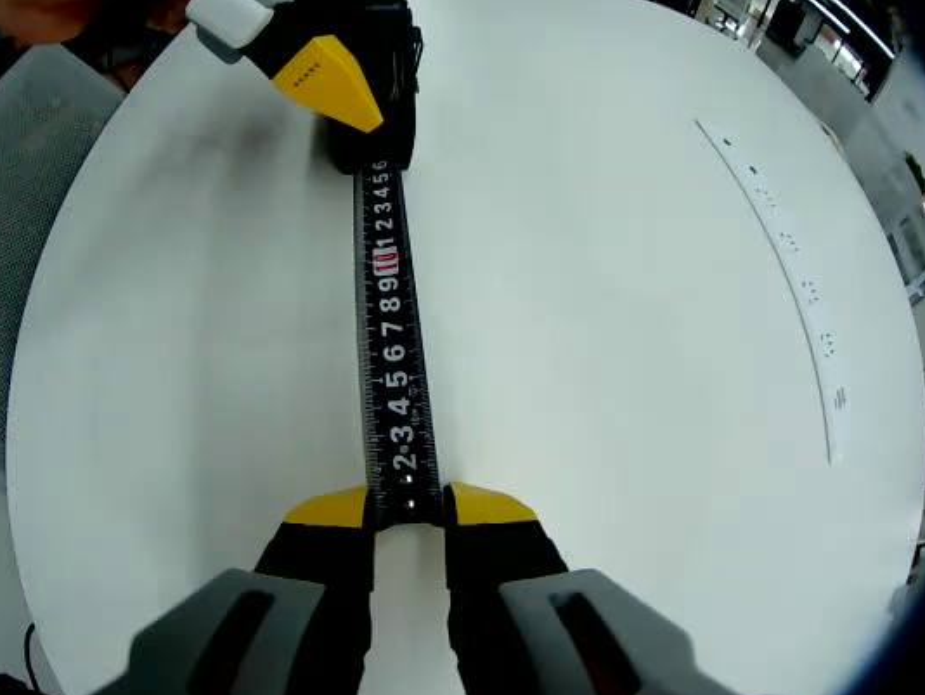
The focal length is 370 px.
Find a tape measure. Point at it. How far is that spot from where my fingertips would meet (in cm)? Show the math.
Where the fingertips would meet: pixel (424, 482), depth ≈ 12.5 cm
Tape measure: pixel (404, 487), depth ≈ 11.2 cm
Ahead = object depth - fingertip depth = 11.2 - 12.5 = -1.3 cm
Right of the fingertips ≈ -0.7 cm
Down from the fingertips ≈ -0.5 cm
Distance = sqrt(ahead^2 + right^2 + down^2) = sqrt((-1.3)^2 + (-0.7)^2 + (-0.5)^2) = 1.6 cm
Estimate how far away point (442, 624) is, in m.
0.104
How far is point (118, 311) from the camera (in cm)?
16.0
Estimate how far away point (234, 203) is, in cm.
18.3
